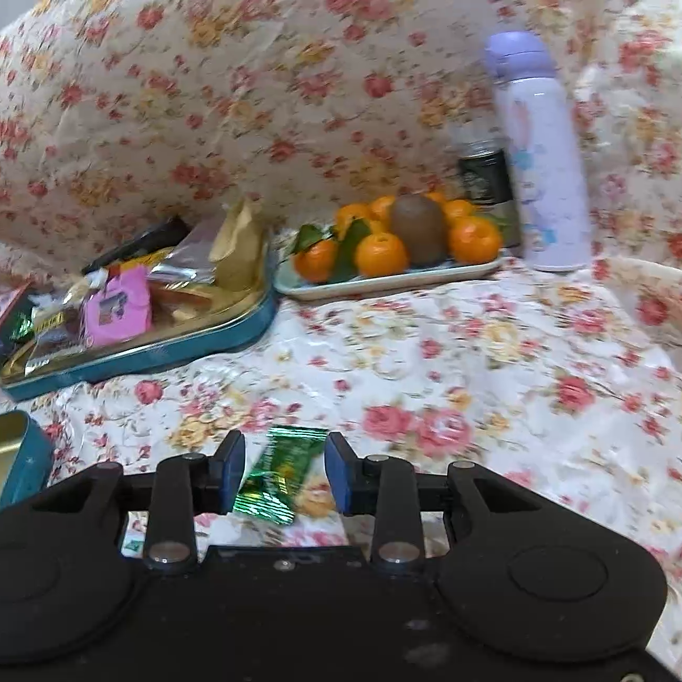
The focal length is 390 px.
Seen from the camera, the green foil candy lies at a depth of 18cm.
